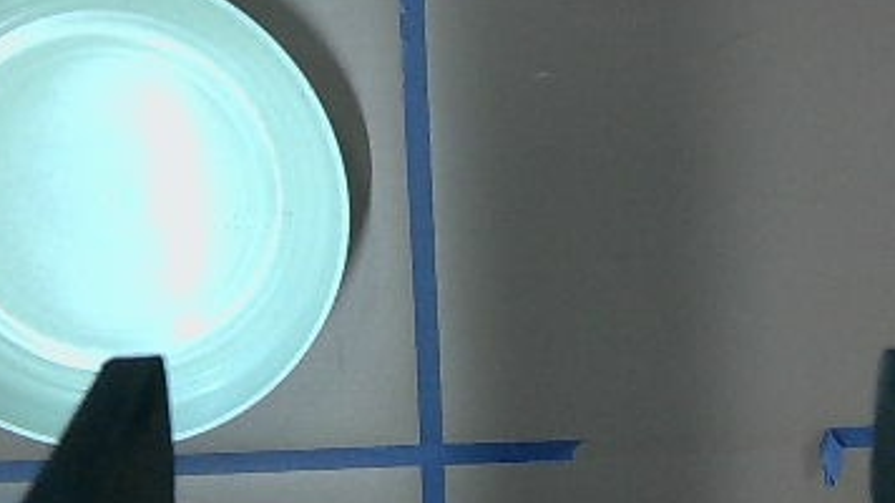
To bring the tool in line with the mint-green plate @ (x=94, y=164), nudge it left.
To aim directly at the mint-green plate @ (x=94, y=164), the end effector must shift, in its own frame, down.
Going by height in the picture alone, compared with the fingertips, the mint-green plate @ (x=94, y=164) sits higher.
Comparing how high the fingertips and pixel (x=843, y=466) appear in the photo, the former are higher.
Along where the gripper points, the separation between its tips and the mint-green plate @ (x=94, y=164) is 31 centimeters.
